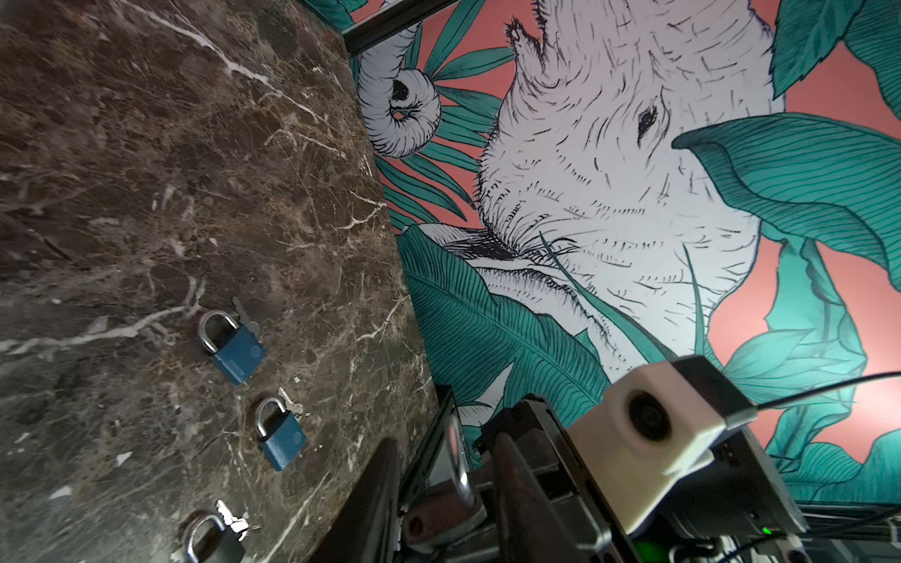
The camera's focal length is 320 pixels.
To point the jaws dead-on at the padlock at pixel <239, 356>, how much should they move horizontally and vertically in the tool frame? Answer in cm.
18 centimetres left / 10 centimetres down.
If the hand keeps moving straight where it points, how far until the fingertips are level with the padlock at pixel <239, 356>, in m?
0.16 metres.
